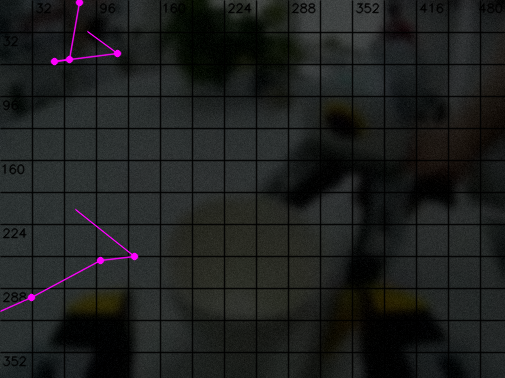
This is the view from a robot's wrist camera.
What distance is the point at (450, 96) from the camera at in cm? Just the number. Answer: 365.2
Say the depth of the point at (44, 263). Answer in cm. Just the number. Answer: 20.9
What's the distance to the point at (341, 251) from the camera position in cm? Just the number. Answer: 26.9
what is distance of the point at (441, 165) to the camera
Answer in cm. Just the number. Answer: 17.5
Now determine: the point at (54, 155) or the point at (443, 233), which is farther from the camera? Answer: point at (54, 155)
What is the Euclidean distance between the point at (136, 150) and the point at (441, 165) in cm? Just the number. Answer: 43.7
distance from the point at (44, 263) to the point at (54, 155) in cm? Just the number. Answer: 28.7
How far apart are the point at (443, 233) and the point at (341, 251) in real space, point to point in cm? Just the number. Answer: 16.8
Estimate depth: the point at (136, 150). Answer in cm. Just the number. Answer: 42.8
